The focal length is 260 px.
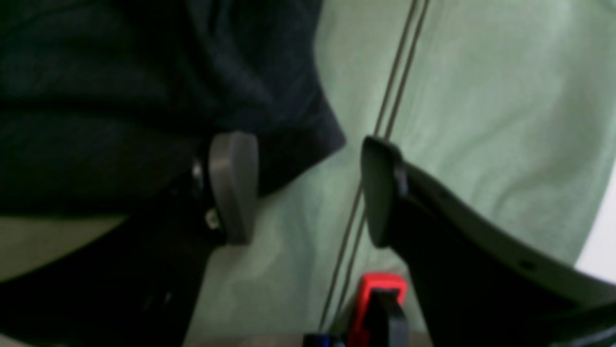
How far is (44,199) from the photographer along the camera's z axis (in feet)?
0.396

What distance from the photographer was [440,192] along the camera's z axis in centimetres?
7.5

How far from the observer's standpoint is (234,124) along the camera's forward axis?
0.117m

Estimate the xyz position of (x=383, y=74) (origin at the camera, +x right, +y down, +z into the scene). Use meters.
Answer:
(0.040, -0.053, 0.141)

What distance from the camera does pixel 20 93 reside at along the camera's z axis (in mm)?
109

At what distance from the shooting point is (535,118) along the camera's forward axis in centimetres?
16.5

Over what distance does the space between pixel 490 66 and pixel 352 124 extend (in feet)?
0.292

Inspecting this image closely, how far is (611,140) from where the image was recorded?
175 mm

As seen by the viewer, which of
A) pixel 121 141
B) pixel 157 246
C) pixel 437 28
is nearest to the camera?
pixel 157 246

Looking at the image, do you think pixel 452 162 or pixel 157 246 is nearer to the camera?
pixel 157 246

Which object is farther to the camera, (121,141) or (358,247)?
(358,247)

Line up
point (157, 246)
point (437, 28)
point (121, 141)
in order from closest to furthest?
point (157, 246) < point (121, 141) < point (437, 28)

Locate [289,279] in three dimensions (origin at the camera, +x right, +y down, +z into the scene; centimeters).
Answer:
(-1.1, 6.4, 15.9)

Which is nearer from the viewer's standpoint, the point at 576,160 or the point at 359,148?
the point at 359,148

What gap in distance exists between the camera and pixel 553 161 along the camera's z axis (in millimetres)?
173

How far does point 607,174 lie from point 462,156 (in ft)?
0.382

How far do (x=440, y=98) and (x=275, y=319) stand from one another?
0.165 metres

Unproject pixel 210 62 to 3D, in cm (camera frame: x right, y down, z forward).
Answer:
(-4.2, -4.8, 11.4)

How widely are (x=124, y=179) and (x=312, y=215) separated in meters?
0.093

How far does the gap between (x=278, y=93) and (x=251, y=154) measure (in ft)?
0.115

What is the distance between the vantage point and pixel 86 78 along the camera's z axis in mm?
113

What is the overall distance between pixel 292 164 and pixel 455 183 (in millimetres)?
105

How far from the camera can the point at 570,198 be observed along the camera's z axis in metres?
0.180
